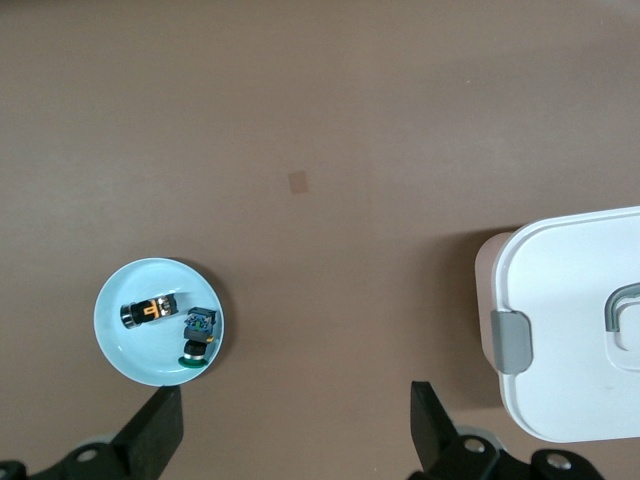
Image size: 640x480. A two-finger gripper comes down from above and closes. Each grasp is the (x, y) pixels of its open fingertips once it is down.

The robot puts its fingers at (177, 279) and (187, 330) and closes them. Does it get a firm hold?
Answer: No

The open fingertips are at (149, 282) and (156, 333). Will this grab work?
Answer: Yes

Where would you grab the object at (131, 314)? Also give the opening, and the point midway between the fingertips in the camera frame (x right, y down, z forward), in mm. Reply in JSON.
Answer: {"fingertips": [[149, 290], [158, 324]], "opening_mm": 50, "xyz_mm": [-240, 89, 547]}

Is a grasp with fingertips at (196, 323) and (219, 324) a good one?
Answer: No

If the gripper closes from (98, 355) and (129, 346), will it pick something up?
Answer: Yes

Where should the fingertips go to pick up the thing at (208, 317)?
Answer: [[177, 349], [198, 382]]

